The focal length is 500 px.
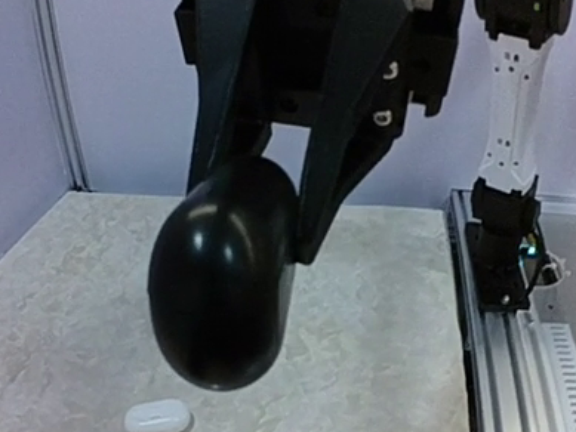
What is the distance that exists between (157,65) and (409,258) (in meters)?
0.53

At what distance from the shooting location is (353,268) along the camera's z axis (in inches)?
27.07

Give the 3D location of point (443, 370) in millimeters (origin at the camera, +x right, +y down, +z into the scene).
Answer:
(171, 171, 520)

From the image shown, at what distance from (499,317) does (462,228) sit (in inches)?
8.09

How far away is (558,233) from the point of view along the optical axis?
0.73m

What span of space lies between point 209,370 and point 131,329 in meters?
0.56

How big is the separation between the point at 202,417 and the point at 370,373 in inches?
7.33

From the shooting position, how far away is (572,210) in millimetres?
787

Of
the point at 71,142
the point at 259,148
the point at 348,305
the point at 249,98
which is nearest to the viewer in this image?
the point at 249,98

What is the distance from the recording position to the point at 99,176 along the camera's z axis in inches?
38.75

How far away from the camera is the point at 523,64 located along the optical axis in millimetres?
463

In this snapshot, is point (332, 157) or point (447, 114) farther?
point (447, 114)

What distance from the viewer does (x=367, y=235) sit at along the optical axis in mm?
757

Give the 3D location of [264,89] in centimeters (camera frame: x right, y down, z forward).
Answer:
(-0.8, -4.3, 16.9)

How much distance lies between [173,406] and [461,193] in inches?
24.01

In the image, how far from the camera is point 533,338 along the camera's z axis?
54.6 cm

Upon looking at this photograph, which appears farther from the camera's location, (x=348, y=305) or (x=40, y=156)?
(x=40, y=156)

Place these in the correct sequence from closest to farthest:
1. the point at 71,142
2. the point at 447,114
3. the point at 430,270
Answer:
the point at 430,270
the point at 447,114
the point at 71,142

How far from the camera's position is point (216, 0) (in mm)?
141

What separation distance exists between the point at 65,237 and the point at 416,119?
2.024 ft

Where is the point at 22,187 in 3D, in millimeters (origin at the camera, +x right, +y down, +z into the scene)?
(-477, -51, 823)

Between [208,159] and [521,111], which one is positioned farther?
[521,111]

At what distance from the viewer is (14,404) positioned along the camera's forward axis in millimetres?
490
